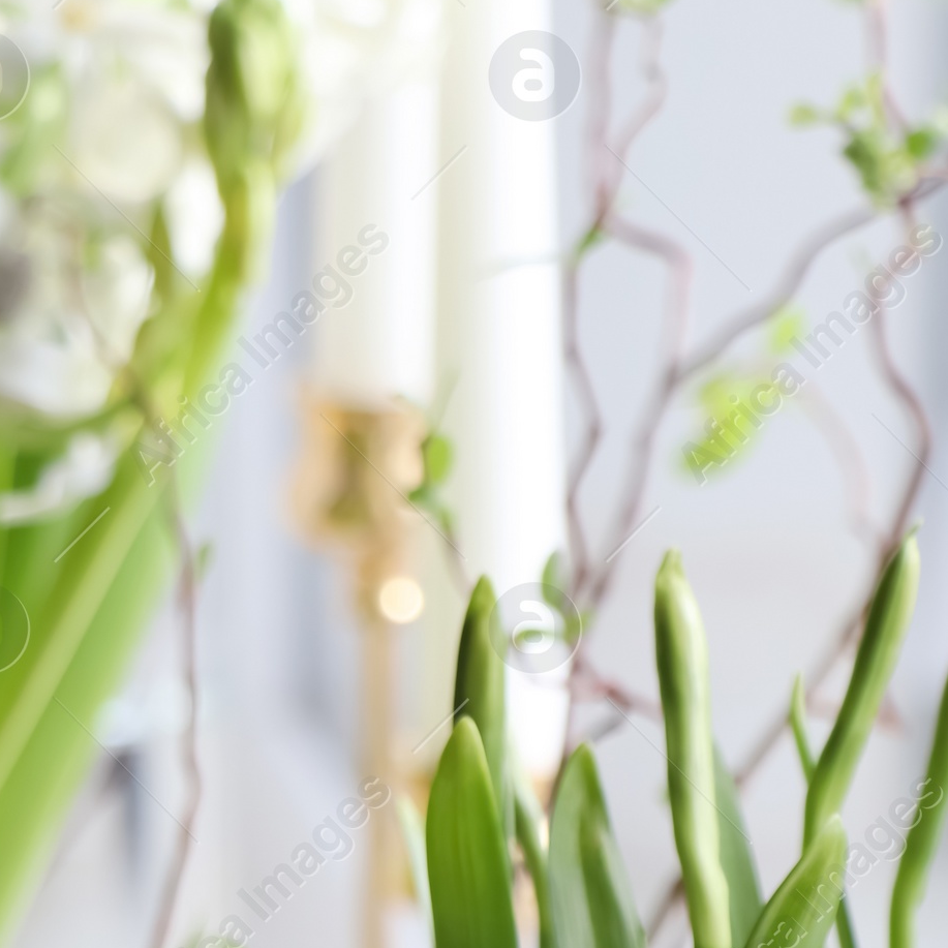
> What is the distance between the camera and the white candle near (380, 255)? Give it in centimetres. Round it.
73
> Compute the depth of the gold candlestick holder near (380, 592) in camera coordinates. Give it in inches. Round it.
32
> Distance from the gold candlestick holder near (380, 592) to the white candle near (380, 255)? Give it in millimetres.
110
